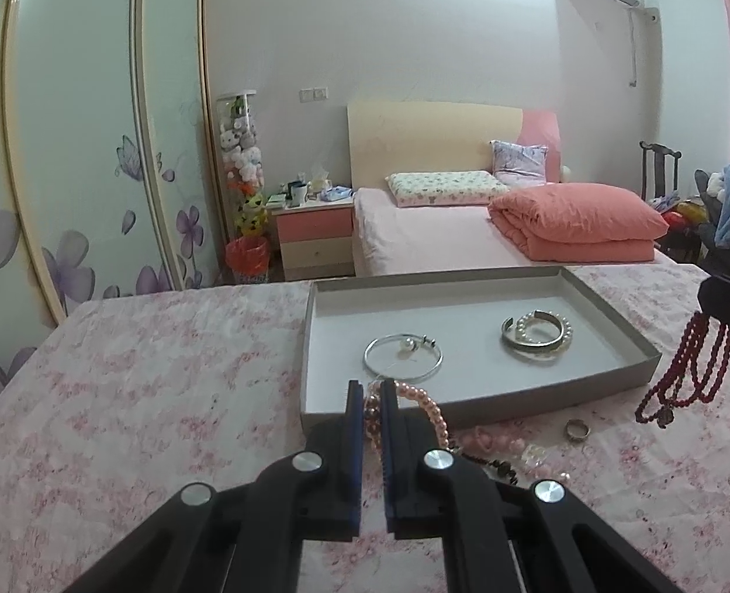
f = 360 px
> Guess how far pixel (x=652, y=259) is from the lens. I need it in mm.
1193 millimetres
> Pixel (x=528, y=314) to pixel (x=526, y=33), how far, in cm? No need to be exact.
253 centimetres
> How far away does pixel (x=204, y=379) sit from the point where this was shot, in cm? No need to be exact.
32 centimetres
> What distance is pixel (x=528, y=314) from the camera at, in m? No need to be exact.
0.37 metres
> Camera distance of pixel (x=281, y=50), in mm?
1803 millimetres
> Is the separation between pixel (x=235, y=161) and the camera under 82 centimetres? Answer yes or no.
No
